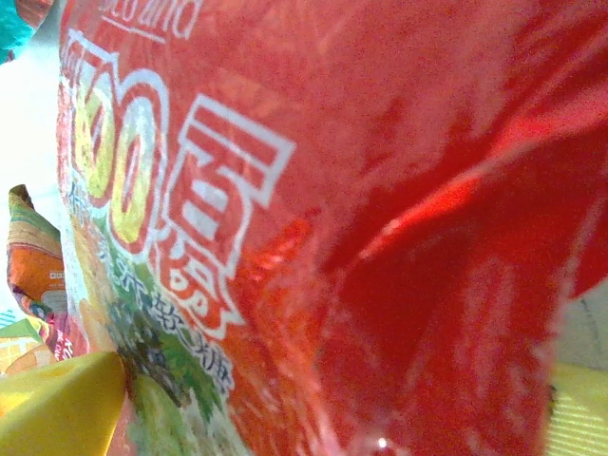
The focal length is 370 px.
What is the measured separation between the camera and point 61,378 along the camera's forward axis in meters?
0.075

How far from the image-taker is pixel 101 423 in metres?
0.084

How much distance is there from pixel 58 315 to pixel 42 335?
6.2 cm

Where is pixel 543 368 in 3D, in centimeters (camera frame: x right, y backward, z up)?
(5.0, -7.5, -2.8)

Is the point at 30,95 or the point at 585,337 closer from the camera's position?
the point at 585,337

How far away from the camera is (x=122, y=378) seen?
0.302 ft

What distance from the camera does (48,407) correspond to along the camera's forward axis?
2.65 inches

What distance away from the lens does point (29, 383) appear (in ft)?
0.239

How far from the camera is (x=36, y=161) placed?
285 millimetres

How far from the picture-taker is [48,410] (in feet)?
0.221

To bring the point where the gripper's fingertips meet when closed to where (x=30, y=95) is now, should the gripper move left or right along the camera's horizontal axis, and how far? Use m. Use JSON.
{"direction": "left", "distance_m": 0.180}

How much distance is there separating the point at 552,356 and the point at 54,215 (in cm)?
33.9

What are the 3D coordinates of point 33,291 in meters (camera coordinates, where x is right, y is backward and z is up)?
(-0.156, -0.217, -0.036)

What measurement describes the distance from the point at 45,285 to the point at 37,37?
14.1 cm

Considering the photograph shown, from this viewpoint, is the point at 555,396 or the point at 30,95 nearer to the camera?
the point at 555,396

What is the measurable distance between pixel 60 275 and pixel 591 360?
26.1 centimetres

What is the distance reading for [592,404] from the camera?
0.212ft

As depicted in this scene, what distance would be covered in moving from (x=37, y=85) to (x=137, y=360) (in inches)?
8.99

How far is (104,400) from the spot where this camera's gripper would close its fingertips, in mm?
47

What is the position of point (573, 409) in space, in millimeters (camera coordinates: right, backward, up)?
(48, -65, -32)

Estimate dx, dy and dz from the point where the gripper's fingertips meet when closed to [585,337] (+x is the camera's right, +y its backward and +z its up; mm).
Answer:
(56, 18, 13)

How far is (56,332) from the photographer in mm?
243
